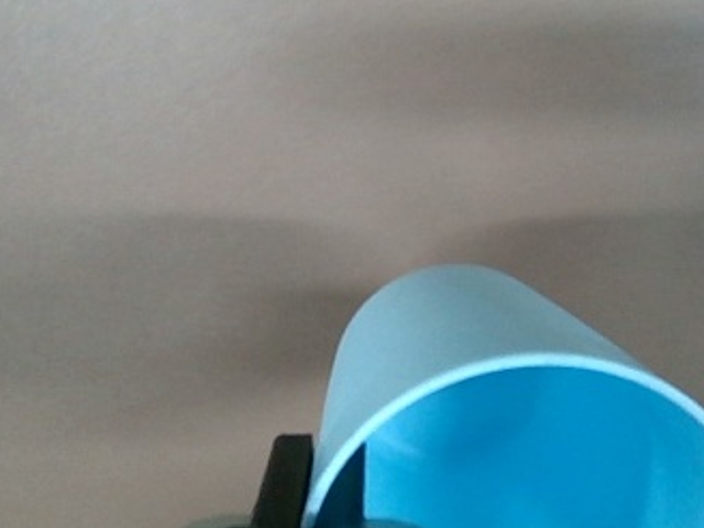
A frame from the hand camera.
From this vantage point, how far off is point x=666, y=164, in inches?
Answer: I'd say 10.2 inches.
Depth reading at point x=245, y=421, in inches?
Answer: Its depth is about 11.3 inches.
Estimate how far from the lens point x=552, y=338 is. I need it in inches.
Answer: Point x=552, y=338 sits about 5.6 inches away.
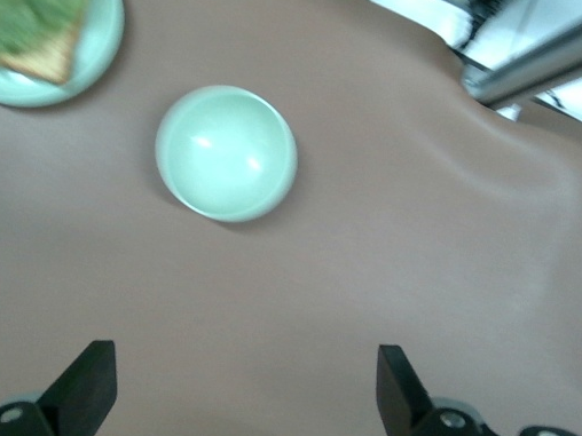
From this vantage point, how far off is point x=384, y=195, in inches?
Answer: I'd say 20.9 inches.
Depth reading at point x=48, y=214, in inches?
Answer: Its depth is about 18.4 inches.
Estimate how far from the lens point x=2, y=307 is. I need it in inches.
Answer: Point x=2, y=307 sits about 18.0 inches away.
